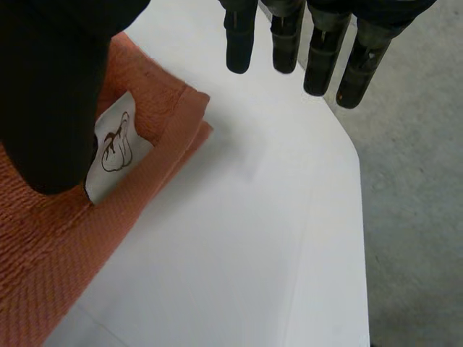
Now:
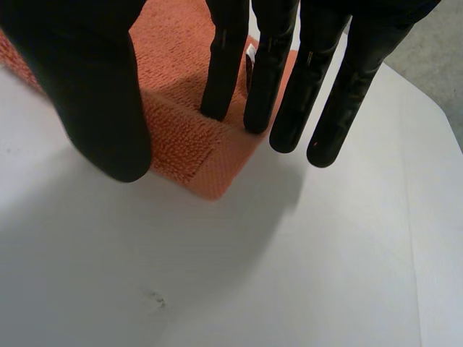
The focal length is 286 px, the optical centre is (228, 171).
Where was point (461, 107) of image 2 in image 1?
[373, 156]
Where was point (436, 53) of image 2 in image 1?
[367, 100]
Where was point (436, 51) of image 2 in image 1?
[367, 98]
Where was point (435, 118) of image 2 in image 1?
[350, 169]
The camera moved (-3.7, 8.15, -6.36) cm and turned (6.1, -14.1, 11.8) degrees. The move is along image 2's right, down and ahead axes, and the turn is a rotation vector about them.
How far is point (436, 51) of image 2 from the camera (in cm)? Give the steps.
In image 1: (367, 98)
Lens distortion: small
Corrected for the turn = (367, 98) rotated by (-6.1, 14.1, -11.8) degrees = (443, 83)
Parallax in y = 83 - 51 = 32 px
Pixels from centre = 83 - 171 = -88 px
Depth = (focal length * move down - pixels from centre * move ahead) / parallax = (286 * 8.15 - (-88) * (-6.36)) / 32 = (2330.9 - 559.68) / 32 = 1771.22 / 32 = 55.4 cm
